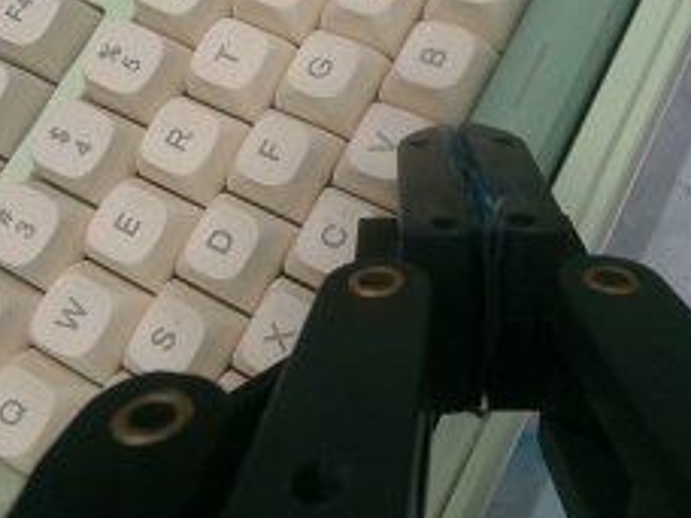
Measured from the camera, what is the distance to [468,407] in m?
0.091

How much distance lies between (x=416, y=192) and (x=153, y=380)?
1.63 inches

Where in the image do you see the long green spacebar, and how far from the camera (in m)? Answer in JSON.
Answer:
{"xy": [565, 34], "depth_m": 0.112}

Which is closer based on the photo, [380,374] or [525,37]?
[380,374]

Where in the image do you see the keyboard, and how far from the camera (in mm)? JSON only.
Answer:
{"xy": [159, 146], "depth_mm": 129}

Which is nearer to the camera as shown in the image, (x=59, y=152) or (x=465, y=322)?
(x=465, y=322)

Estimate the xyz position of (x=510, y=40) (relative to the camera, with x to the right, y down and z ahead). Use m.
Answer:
(0.031, -0.041, 0.119)

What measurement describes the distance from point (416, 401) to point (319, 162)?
0.225 feet

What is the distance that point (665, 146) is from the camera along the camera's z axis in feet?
0.424

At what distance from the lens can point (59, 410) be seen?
0.402 feet

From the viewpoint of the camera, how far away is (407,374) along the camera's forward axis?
6.4cm

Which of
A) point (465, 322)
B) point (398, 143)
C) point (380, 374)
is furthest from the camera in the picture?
point (398, 143)

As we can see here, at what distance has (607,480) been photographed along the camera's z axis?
73mm

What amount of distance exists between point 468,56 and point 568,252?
0.165 feet

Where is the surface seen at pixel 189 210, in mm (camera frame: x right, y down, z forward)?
(-29, -9, 128)

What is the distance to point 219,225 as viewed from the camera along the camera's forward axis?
12.1cm

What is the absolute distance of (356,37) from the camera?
12.6cm

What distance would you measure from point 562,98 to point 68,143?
0.305 feet

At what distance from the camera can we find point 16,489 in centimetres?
12.2
